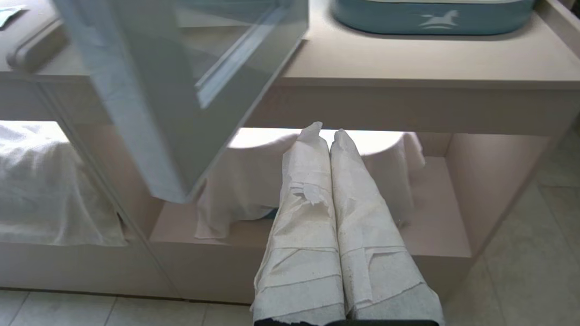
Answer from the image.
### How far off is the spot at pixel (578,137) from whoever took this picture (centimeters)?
Somewhere near 159.9 cm.

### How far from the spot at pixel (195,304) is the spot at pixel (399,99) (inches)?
Roughly 39.9 in.

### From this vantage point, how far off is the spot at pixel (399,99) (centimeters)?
Its depth is about 52.4 cm.

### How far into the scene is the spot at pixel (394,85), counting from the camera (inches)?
Estimated at 19.9 in.

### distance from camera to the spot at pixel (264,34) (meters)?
The spot at pixel (264,34) sits about 0.427 m away.

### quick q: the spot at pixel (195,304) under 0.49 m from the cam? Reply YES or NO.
NO

